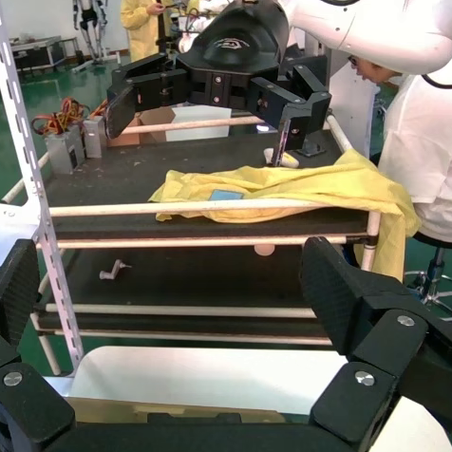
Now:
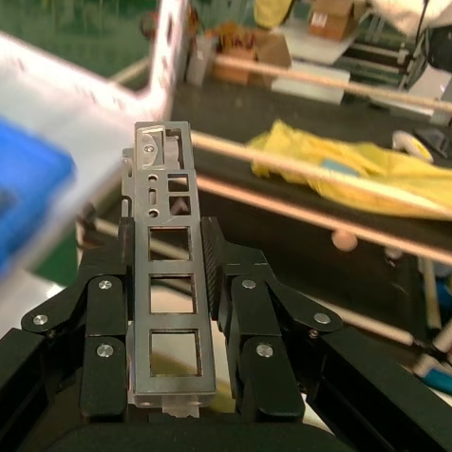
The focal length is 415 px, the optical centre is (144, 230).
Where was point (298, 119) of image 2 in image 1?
[188, 162]
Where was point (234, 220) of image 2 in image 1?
[165, 261]
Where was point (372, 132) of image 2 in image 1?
[250, 154]
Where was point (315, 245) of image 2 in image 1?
[242, 262]
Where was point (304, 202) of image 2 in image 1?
[205, 231]
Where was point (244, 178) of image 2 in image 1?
[151, 227]
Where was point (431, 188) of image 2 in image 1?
[293, 190]
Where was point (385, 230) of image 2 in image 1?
[274, 233]
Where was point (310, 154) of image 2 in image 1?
[200, 190]
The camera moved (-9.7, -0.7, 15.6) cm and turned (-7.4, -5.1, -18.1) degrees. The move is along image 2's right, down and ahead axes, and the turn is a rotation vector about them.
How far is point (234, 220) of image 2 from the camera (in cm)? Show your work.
Match in image 1: (165, 261)
Lens distortion: small
Corrected for the turn = (165, 261) rotated by (7.4, 5.1, 18.1) degrees = (199, 219)
Parallax in x = 199 - 234 = -35 px
Pixels from centre = 199 - 144 = 55 px
Depth = (focal length * move right - pixels from centre * move ahead) / parallax = (415 * (-9.7) - 55 * 15.6) / (-35) = (-4025.5 - 858) / (-35) = -4883.5 / (-35) = 139.5 cm
